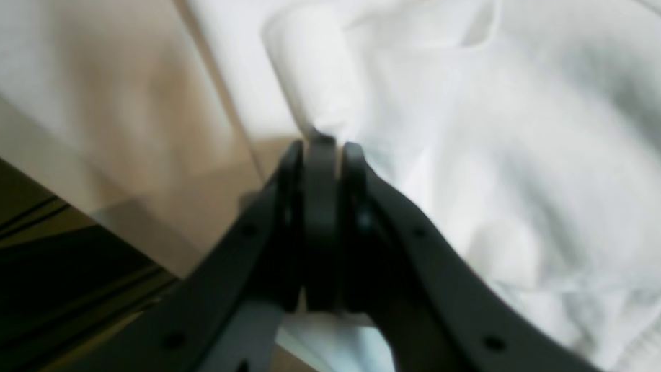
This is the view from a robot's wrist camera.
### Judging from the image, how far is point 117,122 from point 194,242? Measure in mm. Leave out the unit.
55

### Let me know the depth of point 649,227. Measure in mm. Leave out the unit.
124

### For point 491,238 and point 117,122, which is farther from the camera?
point 117,122

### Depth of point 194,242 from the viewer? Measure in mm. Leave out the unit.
150

